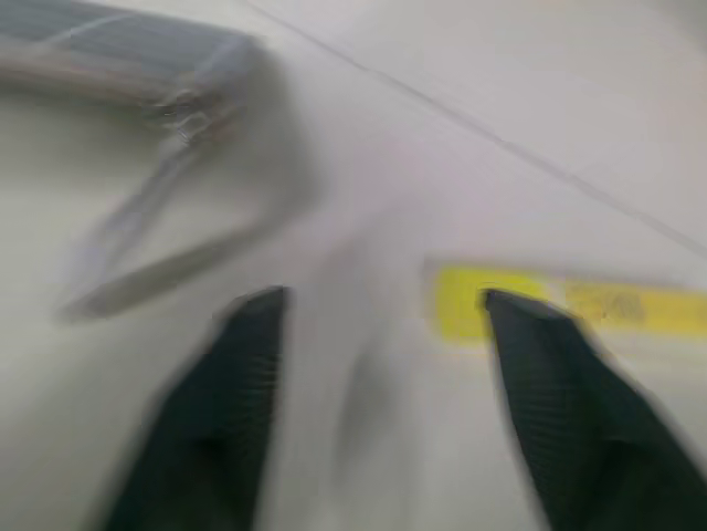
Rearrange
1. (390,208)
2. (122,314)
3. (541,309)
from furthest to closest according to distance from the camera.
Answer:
(390,208) > (122,314) > (541,309)

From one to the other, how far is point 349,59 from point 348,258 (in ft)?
0.442

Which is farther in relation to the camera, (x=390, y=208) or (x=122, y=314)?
(x=390, y=208)

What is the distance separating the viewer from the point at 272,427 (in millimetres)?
81

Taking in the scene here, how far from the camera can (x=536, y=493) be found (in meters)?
0.073

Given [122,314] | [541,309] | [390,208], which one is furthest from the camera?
[390,208]

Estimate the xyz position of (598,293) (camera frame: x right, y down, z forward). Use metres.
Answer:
(0.093, 0.011, 0.160)

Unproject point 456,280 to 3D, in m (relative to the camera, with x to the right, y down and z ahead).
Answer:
(0.039, 0.005, 0.157)

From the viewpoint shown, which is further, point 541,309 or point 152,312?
point 152,312

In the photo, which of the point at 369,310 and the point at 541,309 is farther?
the point at 369,310

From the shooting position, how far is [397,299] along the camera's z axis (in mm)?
147

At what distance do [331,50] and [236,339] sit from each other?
207 millimetres

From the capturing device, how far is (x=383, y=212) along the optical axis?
0.169 meters

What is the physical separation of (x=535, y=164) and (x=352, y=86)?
9.7cm

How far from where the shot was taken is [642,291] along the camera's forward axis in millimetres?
165

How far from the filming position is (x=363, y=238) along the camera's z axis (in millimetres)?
160

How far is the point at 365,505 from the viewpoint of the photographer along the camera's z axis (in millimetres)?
108

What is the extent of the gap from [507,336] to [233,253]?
9.2 cm

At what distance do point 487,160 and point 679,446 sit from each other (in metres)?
0.159

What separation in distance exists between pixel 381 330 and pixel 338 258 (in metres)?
0.030

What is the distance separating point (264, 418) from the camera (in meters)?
0.076

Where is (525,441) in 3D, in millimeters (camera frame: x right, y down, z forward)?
(32, 32, 78)

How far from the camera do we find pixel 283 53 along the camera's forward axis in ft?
0.749
